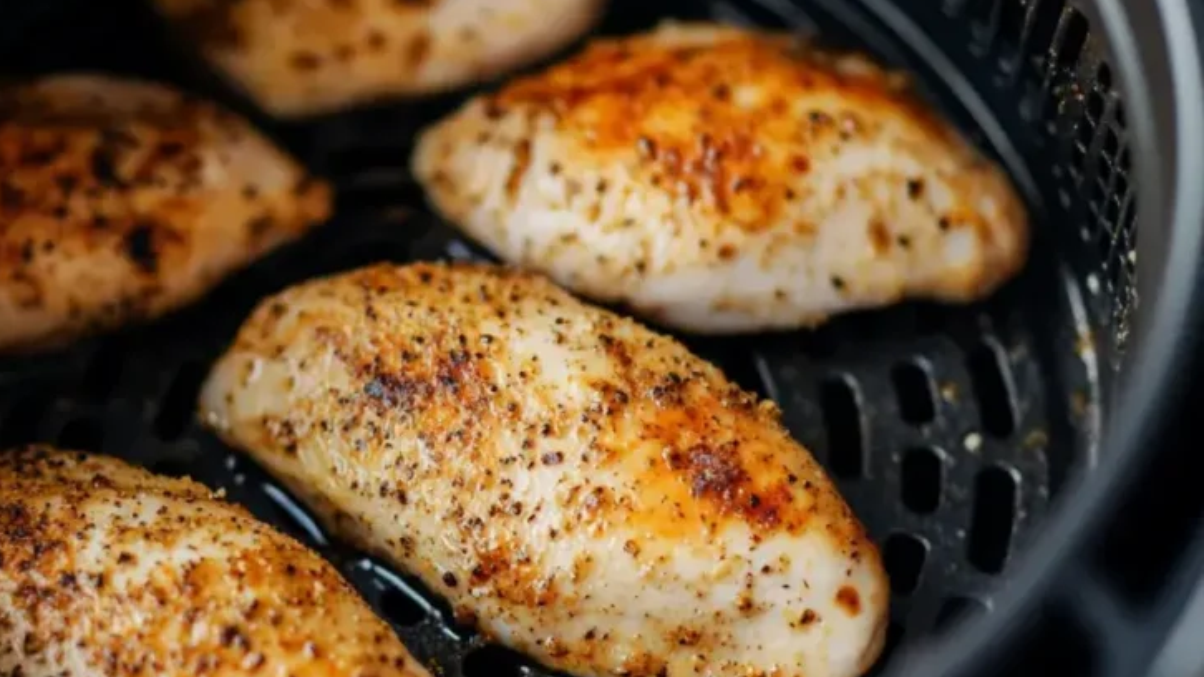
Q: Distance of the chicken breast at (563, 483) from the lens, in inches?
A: It's roughly 18.0 inches from the lens.
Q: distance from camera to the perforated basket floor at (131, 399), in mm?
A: That's 502 millimetres.
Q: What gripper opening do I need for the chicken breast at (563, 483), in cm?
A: Roughly 5.2 centimetres.
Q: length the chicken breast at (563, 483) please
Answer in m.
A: Roughly 0.109 metres.
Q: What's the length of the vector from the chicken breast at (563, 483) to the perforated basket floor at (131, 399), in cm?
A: Somewhere around 8.3 centimetres.
